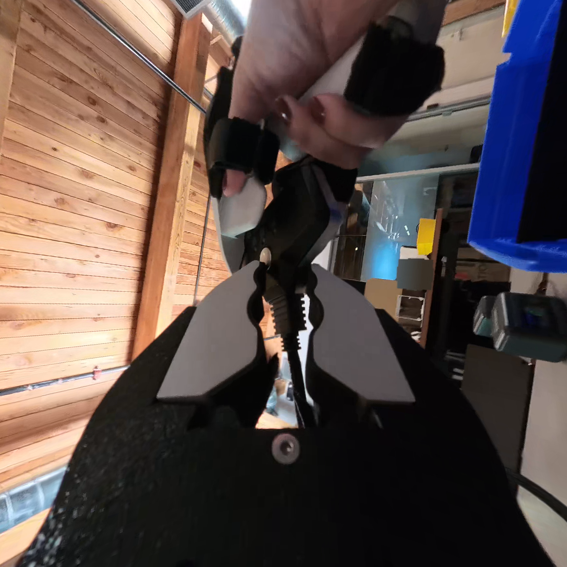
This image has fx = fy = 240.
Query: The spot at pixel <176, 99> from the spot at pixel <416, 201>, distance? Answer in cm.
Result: Best guess: 341 centimetres.
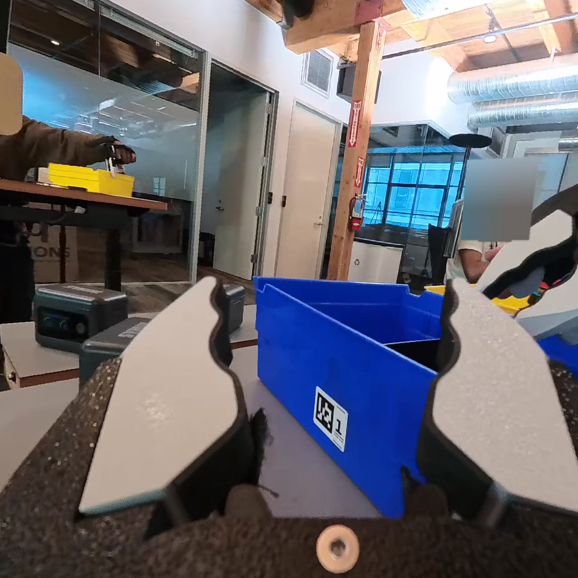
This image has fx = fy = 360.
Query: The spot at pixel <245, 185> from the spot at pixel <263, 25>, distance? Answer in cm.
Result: Best guess: 180 centimetres.
